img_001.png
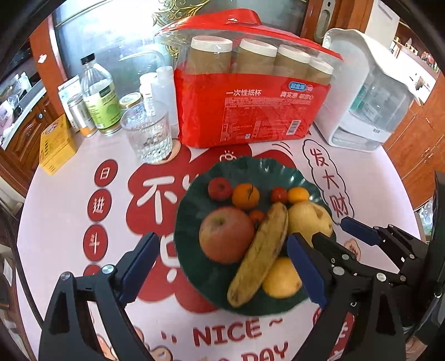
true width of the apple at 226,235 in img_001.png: 6 cm
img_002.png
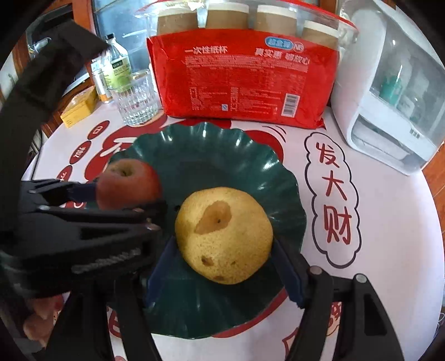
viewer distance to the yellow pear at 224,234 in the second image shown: 9 cm
